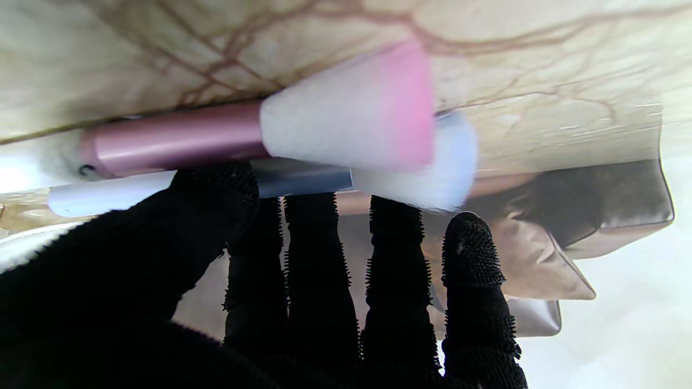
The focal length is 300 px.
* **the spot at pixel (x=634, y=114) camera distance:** 11 cm.
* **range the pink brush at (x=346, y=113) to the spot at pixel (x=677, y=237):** 55 cm.
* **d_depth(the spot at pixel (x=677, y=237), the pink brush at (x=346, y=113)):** 32 cm.
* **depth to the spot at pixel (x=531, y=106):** 9 cm.
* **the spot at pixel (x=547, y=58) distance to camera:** 6 cm.
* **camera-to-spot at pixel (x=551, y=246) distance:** 39 cm.
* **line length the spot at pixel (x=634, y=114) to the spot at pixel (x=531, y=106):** 6 cm.
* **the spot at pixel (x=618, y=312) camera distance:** 37 cm.
